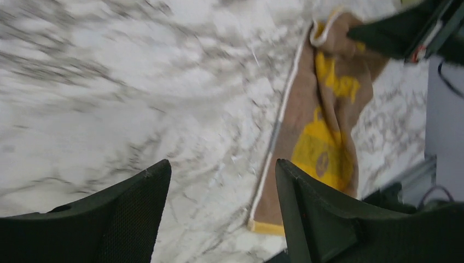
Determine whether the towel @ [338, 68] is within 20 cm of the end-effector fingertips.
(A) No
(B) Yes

A

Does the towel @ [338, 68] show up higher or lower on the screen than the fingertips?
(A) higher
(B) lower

A

